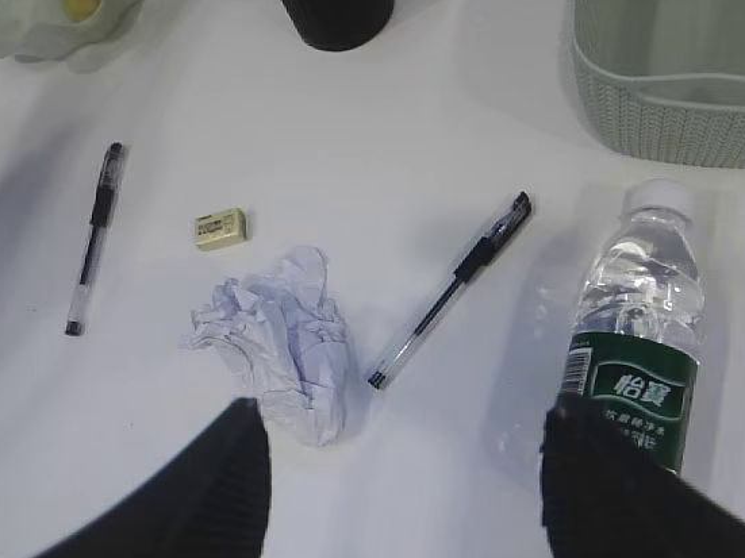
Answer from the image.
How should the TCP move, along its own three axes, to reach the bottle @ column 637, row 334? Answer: It's 11.4 cm to the right, 8.1 cm down and 17.0 cm forward.
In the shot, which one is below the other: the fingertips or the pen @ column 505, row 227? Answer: In the shot, the fingertips are below the pen @ column 505, row 227.
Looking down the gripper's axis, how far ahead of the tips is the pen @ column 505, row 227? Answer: 27.8 cm.
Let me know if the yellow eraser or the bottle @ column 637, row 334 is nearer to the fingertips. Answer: My pick is the bottle.
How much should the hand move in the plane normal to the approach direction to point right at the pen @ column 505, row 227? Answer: Aligning the claw with the pen @ column 505, row 227 in gripper coordinates takes 6.9 cm to the right and 6.7 cm down.
